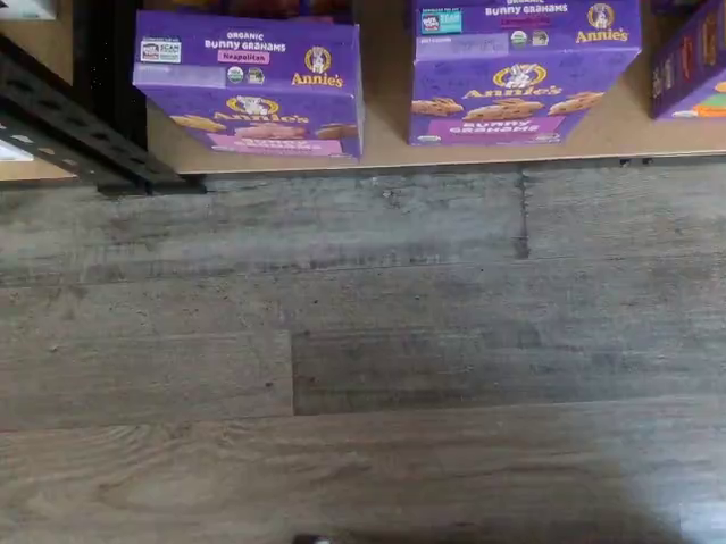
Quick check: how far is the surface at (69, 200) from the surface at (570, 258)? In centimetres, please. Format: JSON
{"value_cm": 50.6}
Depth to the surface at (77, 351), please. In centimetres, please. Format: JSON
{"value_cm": 69.0}
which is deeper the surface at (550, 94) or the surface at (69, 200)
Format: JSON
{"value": "surface at (69, 200)"}
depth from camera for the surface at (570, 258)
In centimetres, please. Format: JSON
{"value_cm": 67.6}
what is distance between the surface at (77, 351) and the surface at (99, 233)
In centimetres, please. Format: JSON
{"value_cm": 12.0}
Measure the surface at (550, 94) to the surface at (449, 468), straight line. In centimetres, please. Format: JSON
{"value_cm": 36.4}
